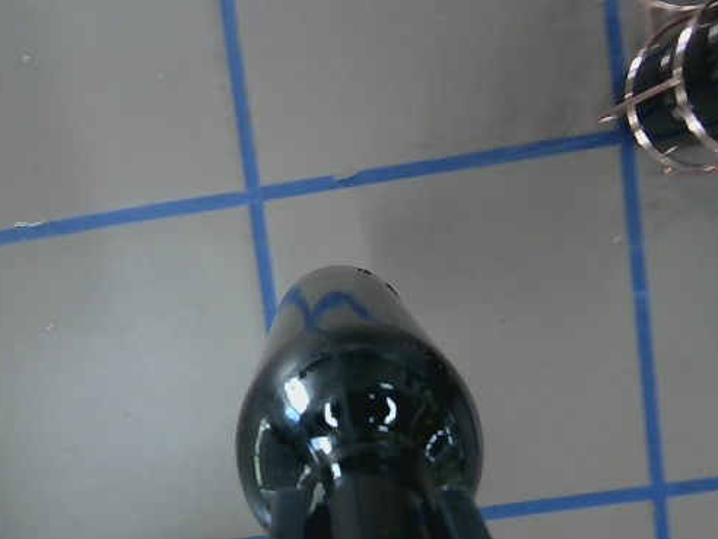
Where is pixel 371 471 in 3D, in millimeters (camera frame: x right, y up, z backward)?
(3, -45, -152)

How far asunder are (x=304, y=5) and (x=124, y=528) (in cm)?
38.0

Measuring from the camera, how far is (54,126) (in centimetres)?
44.6

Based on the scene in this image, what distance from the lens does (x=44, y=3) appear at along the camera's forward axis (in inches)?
17.31

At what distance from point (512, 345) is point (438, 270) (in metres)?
0.071

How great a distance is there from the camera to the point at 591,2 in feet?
1.445

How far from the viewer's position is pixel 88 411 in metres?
0.462

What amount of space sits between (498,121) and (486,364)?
0.161 m

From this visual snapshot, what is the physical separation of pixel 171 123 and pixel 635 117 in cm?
28.9

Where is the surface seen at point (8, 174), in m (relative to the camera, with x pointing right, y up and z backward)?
(-0.239, 0.065, -0.448)

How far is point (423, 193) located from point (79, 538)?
34.3 centimetres

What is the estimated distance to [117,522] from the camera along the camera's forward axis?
46.9cm

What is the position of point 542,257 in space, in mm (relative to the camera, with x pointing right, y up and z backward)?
(121, 8, -454)

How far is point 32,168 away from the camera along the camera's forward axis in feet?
1.471

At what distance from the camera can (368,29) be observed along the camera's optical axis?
0.442 meters

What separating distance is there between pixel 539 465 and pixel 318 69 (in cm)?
30.5

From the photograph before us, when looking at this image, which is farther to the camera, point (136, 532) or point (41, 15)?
point (136, 532)

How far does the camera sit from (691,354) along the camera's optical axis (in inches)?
18.09

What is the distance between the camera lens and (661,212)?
17.78 inches
